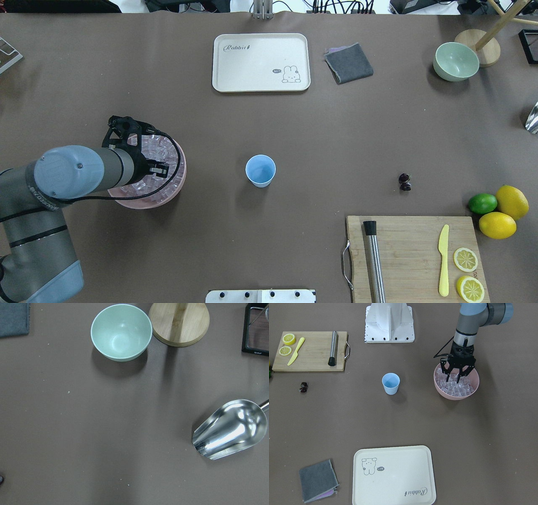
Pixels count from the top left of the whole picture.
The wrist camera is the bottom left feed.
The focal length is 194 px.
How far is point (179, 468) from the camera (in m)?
0.41
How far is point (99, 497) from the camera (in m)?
0.41
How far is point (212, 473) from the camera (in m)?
0.41
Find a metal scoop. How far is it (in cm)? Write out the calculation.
Pixel: (231, 429)
Endpoints: (224, 404), (241, 450)
Span in pixels = sqrt((241 - 224)^2 + (450 - 404)^2) = 49 px
Real span ≈ 9.7 cm
Depth = focal length * real span / span in pixels = 194 * 9.7 / 49 = 38.4 cm
